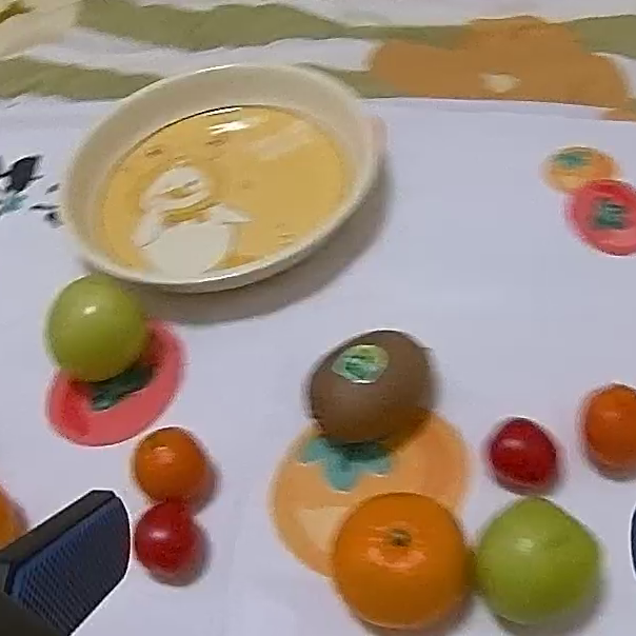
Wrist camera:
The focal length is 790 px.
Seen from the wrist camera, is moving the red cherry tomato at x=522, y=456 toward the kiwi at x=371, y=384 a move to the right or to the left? left
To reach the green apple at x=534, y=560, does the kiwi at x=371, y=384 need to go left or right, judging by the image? right
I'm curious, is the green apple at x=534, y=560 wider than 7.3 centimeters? nope
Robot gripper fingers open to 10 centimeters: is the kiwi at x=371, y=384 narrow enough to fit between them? yep
